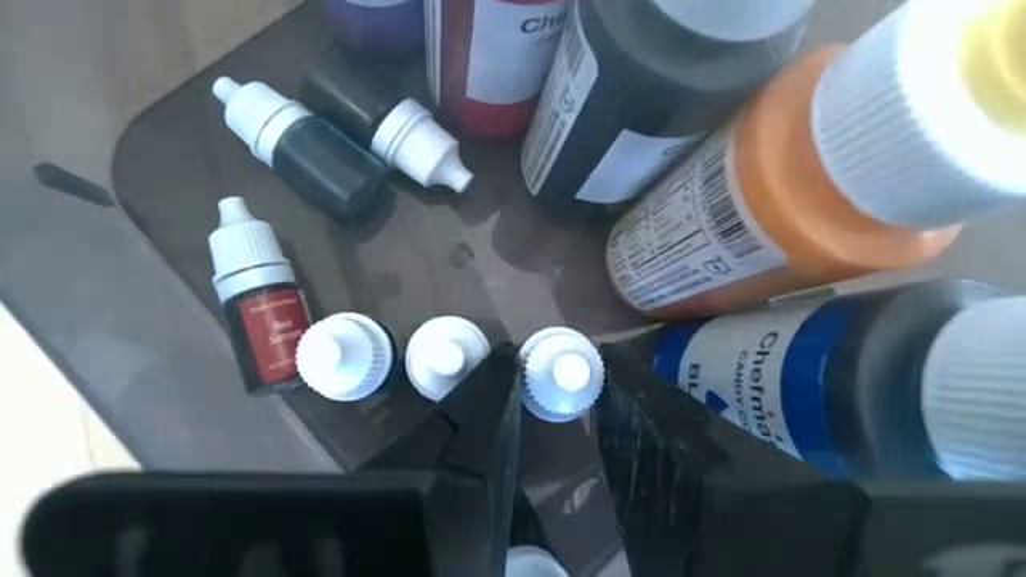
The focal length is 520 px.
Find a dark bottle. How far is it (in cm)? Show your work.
Pixel: (262, 297)
Edges: (231, 198), (288, 388)
Apparent size = √((288 - 231)² + (388 - 198)²) = 198 px
True size ≈ 5.0 cm
Depth = focal length · true size / apparent size = 520 · 5.0 / 198 = 13.1 cm
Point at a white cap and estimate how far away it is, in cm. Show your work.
Pixel: (414, 145)
Edges: (384, 118), (468, 184)
Apparent size = √((468 - 384)² + (184 - 118)²) = 107 px
True size ≈ 2.7 cm
Depth = focal length · true size / apparent size = 520 · 2.7 / 107 = 13.1 cm
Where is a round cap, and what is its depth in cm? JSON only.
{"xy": [332, 366], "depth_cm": 9.4}
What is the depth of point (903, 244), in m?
0.068
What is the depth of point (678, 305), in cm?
12.1
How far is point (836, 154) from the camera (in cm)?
6.1
